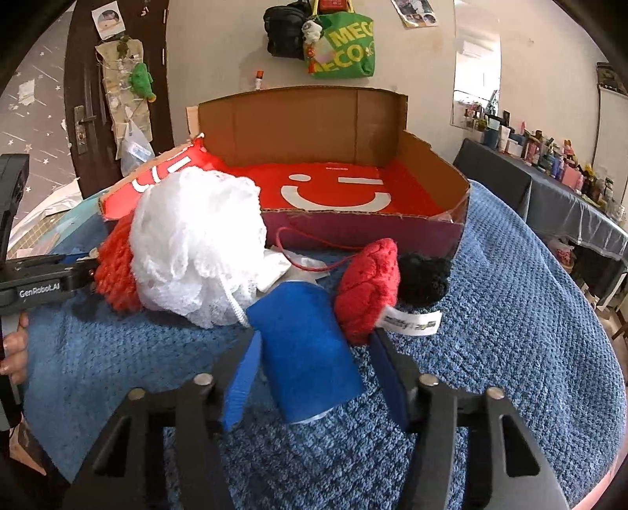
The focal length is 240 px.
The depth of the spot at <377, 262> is 12.0 cm.
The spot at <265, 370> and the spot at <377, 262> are 7.8 cm apart.
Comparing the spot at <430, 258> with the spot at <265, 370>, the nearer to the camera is the spot at <265, 370>.
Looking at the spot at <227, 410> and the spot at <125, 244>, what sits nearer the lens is the spot at <227, 410>.
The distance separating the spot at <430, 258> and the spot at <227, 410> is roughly 13.8 cm.
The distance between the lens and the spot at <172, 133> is 123.6 cm.
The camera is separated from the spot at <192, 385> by 6.6 cm.
